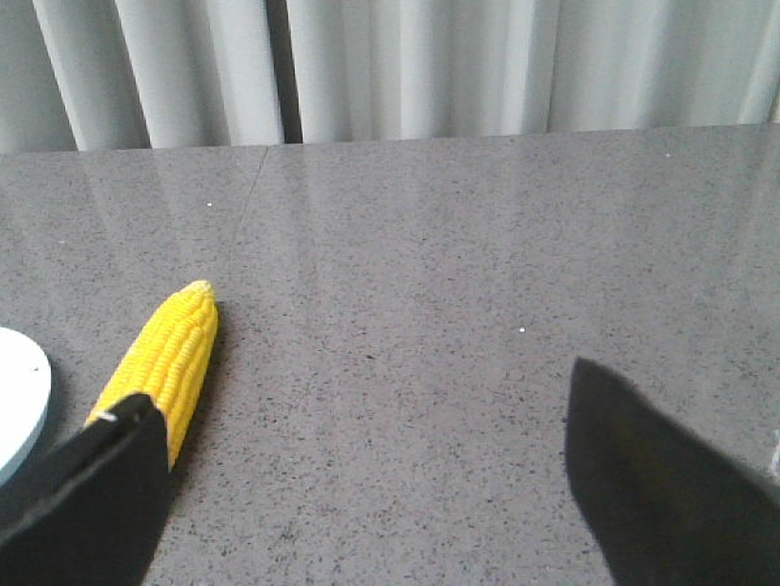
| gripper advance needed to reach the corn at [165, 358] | 9.1 inches |
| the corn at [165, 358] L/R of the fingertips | Left |
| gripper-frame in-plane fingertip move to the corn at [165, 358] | Left by 4.6 inches and down by 4.5 inches |
